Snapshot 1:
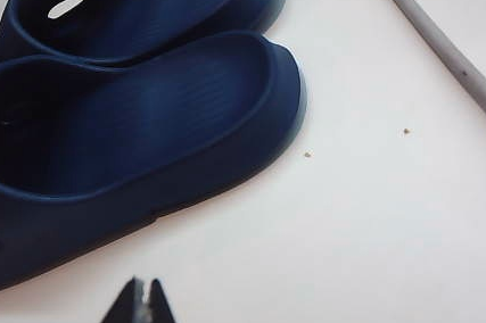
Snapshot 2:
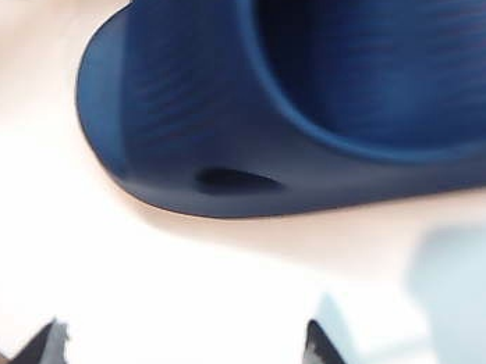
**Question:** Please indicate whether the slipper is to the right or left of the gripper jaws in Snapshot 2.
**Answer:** right

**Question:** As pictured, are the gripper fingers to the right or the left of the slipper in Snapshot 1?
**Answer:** right

